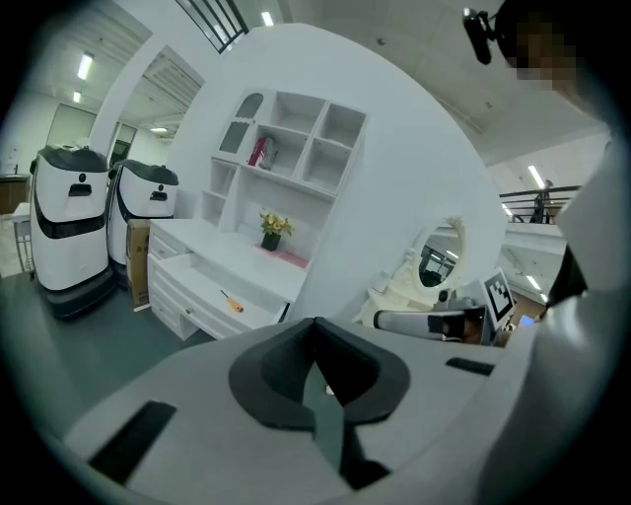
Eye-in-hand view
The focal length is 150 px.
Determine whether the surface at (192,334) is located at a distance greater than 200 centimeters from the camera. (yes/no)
no

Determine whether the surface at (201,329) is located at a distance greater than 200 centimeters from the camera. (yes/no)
no

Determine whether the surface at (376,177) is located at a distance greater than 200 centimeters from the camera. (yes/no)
no

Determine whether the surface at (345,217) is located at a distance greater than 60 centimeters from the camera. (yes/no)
yes

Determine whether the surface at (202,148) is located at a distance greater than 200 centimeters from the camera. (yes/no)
no

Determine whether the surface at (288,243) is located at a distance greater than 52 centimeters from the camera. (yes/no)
yes

